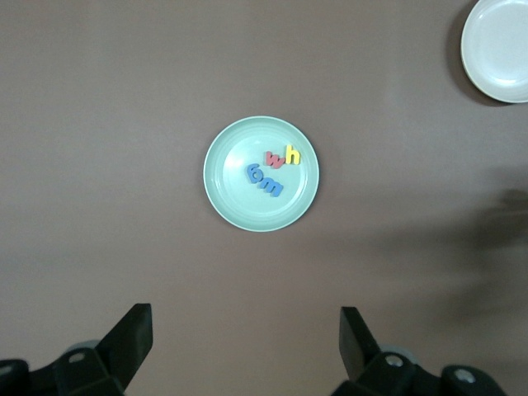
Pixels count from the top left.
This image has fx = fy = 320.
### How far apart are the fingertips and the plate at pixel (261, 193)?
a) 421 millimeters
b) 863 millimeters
a

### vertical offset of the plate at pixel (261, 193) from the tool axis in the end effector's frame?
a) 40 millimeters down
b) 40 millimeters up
b

